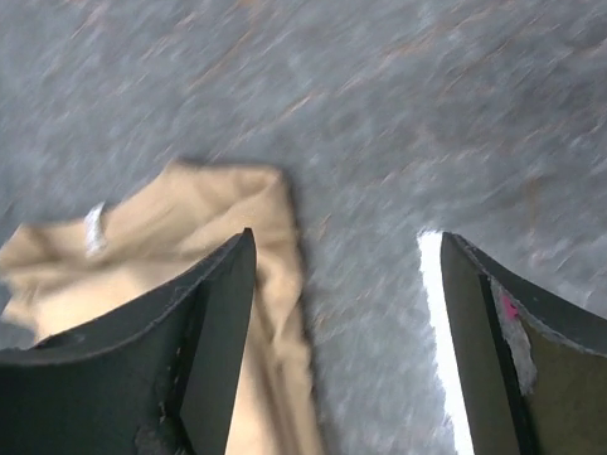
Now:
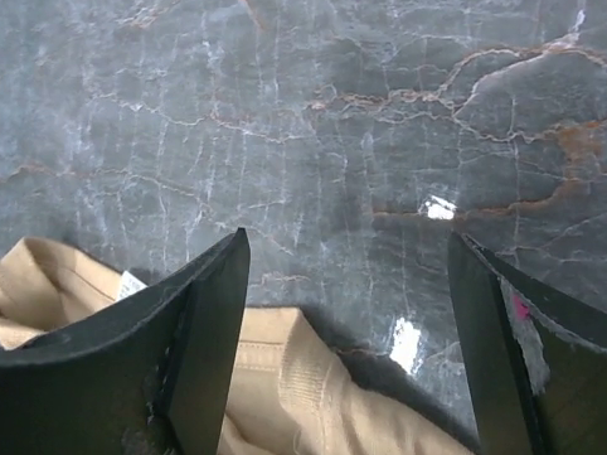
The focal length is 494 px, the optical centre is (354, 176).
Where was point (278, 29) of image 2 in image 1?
[120, 31]
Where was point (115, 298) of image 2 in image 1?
[86, 235]
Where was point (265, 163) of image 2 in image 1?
[135, 100]
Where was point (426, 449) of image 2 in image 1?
[241, 177]
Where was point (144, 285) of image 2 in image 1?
[100, 215]
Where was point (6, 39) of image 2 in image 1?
out of view
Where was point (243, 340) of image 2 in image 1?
[156, 202]
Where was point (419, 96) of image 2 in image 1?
[186, 22]
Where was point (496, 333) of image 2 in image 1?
on the gripper
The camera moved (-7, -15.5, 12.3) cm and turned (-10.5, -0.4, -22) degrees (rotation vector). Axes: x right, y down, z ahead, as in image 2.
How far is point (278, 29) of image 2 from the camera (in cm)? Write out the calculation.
Same point in image 1: (120, 31)
Lens distortion: small
Corrected for the turn = (120, 31) rotated by (10.5, 0.4, 22) degrees = (199, -158)
Shift in y = -158 - 29 = -187 px
Pixels from centre = -158 - 176 = -334 px
Depth = (focal length * move down - pixels from centre * move ahead) / shift = (494 * (-15.5) - (-334) * 12.3) / (-187) = (-7657 - (-4108.2)) / (-187) = -3548.8 / (-187) = 19.0 cm
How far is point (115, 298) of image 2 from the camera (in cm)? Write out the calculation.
Same point in image 1: (86, 235)
Lens distortion: small
Corrected for the turn = (86, 235) rotated by (10.5, 0.4, 22) degrees = (101, 41)
Shift in y = 41 - 298 = -257 px
Pixels from centre = 41 - 176 = -135 px
Depth = (focal length * move down - pixels from centre * move ahead) / shift = (494 * (-15.5) - (-135) * 12.3) / (-257) = (-7657 - (-1660.5)) / (-257) = -5996.5 / (-257) = 23.3 cm
